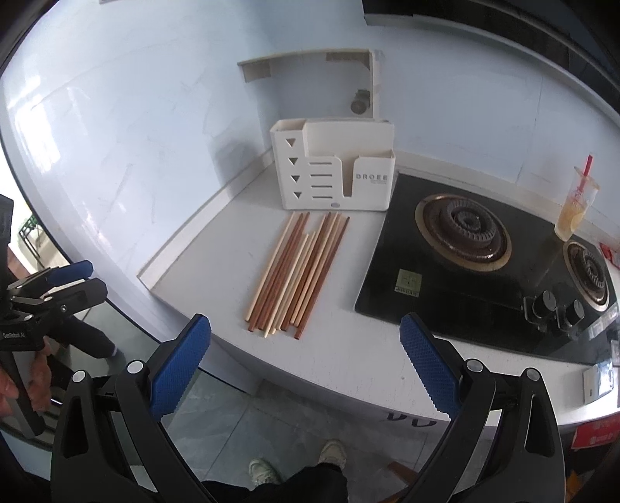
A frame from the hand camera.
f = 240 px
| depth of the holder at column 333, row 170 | 15 inches |
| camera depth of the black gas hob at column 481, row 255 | 13 inches |
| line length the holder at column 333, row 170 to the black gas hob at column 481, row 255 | 12 inches |
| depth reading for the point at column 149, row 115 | 10 inches |
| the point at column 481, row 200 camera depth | 17 inches |
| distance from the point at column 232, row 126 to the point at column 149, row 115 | 8 inches |
